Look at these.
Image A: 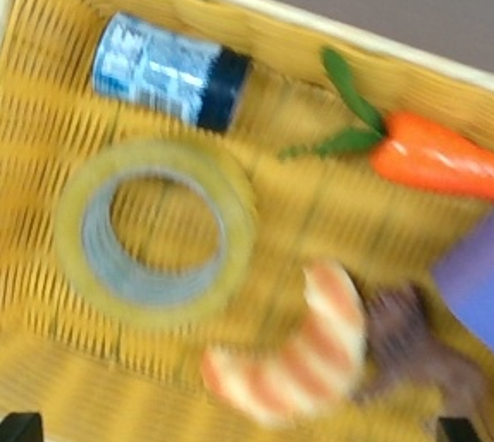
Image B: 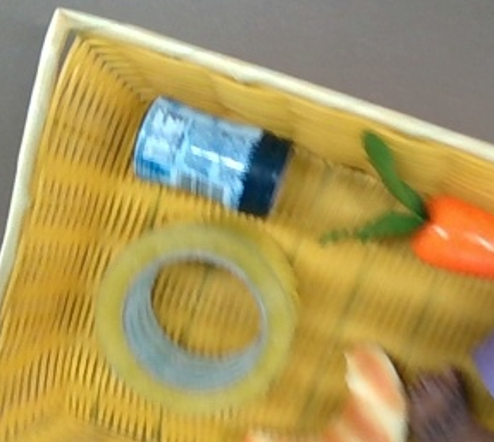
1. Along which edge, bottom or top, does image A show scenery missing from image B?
Bottom.
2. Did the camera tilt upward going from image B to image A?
No.
